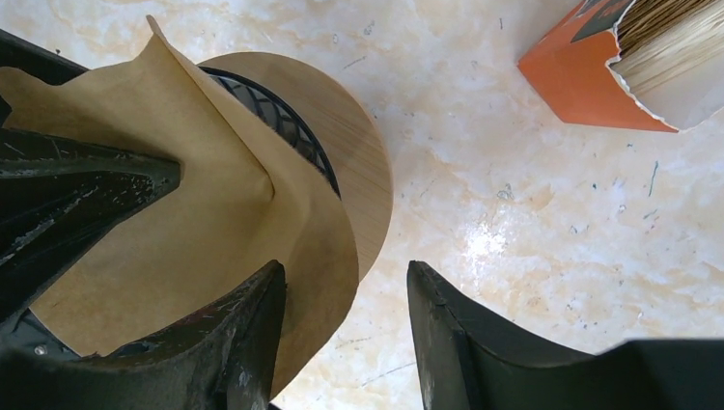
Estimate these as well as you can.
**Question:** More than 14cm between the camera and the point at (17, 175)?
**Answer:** no

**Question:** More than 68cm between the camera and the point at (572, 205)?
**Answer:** no

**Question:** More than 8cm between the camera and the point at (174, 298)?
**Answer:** yes

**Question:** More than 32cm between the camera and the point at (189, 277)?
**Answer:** no

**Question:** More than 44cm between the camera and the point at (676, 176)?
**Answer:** no

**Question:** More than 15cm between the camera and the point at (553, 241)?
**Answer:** yes

